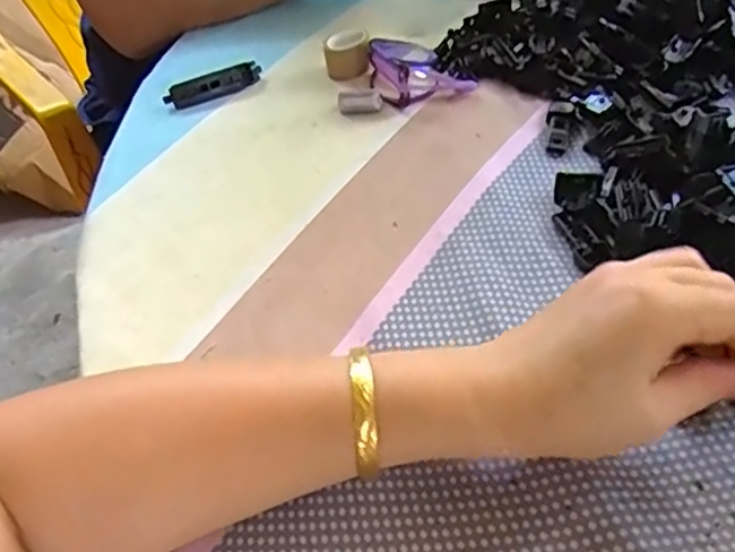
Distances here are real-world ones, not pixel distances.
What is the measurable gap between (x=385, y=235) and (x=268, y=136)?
0.447 ft

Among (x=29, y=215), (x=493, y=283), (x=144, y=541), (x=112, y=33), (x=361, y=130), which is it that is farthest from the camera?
(x=29, y=215)

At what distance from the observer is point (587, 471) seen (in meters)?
0.30

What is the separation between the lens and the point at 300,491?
0.954 feet

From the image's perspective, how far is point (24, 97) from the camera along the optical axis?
3.418 ft

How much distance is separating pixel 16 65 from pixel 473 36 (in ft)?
2.94

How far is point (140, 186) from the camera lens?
479mm

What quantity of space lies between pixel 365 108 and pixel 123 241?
0.19 m

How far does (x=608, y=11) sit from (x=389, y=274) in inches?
10.92

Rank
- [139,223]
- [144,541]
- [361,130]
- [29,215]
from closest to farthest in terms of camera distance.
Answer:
[144,541]
[139,223]
[361,130]
[29,215]

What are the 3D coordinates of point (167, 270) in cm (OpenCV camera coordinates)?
(-11.8, -0.3, 41.6)

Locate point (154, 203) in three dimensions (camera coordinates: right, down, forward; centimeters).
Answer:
(-14.0, -4.8, 46.2)

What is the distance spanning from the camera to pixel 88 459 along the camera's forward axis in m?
0.26

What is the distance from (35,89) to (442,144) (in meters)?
0.82

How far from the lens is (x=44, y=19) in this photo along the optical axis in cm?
133.2

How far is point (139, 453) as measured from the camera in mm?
263

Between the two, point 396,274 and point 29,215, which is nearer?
point 396,274

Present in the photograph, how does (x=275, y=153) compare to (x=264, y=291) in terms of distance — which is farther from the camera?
(x=275, y=153)

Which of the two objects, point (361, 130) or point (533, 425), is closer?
point (533, 425)

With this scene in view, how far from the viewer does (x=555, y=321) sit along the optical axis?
267 millimetres

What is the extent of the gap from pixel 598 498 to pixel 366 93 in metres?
0.32

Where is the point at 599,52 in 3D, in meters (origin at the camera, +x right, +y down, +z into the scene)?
(0.163, -0.156, 0.494)

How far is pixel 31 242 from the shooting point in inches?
71.73
